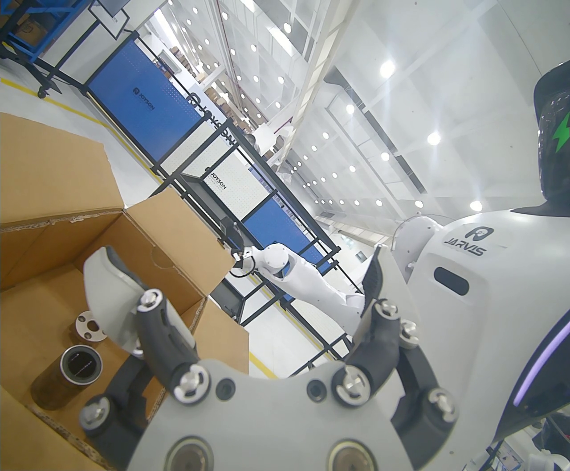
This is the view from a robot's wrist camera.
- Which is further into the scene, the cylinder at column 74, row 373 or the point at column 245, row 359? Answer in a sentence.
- Given the cylinder at column 74, row 373 and the point at column 245, row 359, the farther one from the lens is the point at column 245, row 359.
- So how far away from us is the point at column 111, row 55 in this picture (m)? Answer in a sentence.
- In this image, the depth of the point at column 111, row 55 is roughly 2.54 m.
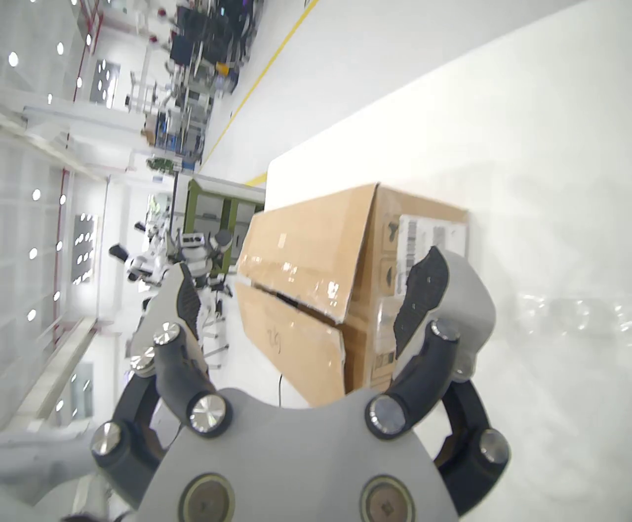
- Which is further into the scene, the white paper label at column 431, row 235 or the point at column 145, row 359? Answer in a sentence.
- Given the white paper label at column 431, row 235 and the point at column 145, row 359, the farther one from the lens is the white paper label at column 431, row 235.
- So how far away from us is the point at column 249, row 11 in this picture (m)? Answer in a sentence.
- In this image, the depth of the point at column 249, row 11 is roughly 3.24 m.
